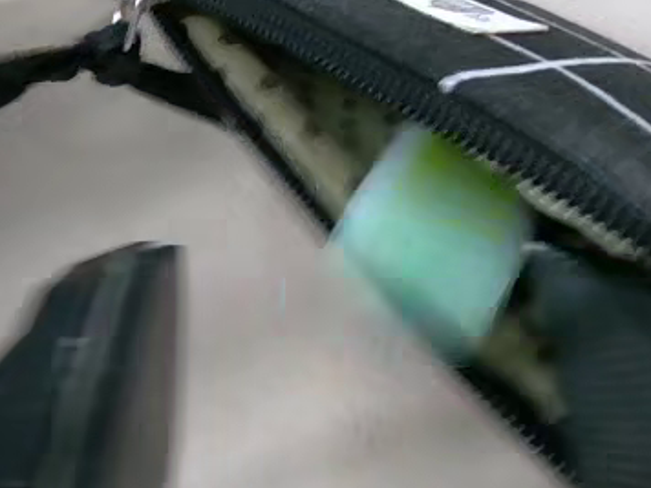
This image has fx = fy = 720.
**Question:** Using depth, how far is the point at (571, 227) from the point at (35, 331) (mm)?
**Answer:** 66 mm

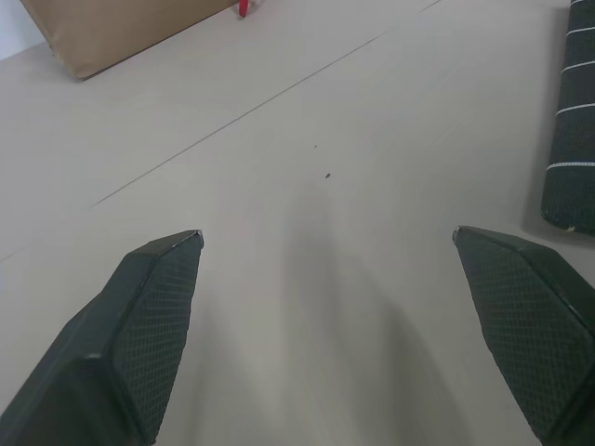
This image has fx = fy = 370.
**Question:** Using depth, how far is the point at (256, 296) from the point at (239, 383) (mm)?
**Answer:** 34 mm

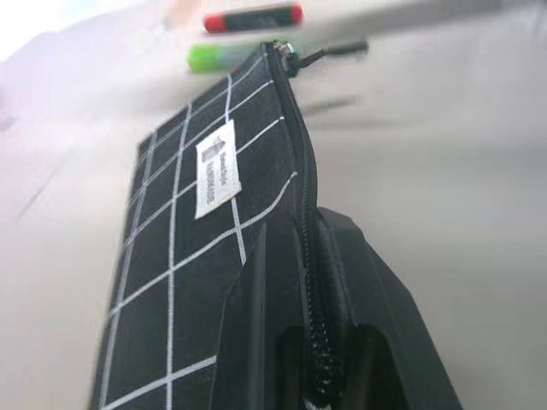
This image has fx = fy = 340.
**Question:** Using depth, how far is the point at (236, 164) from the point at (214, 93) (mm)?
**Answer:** 78 mm

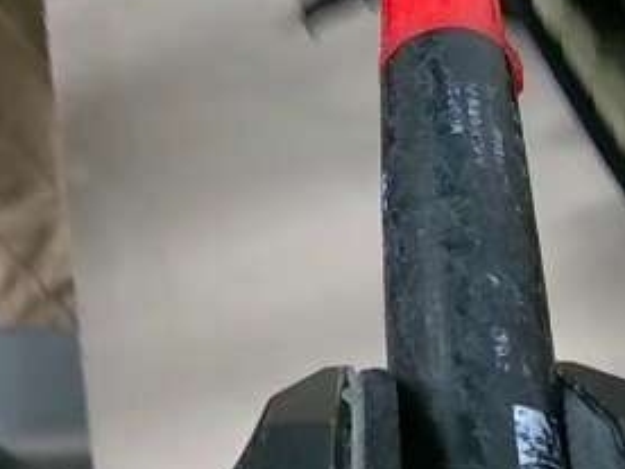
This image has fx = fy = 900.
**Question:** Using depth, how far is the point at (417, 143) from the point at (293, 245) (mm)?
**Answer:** 159 mm

